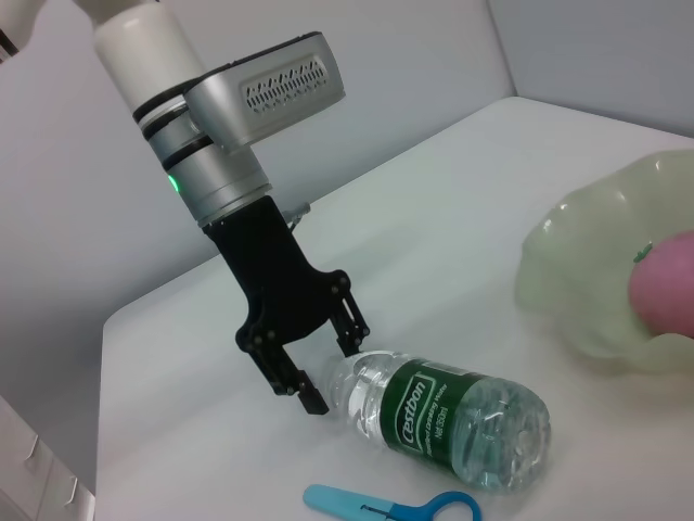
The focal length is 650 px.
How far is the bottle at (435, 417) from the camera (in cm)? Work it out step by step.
Real span ≈ 5.4 cm
Endpoints: (425, 459), (449, 367)
Span in pixels = √((449 - 425)² + (459 - 367)²) = 95 px
Distance = focal length × real span / span in pixels = 650 × 5.4 / 95 = 36.9 cm
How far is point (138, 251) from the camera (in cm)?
81.5
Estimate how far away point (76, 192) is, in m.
0.760
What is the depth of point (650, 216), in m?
0.482
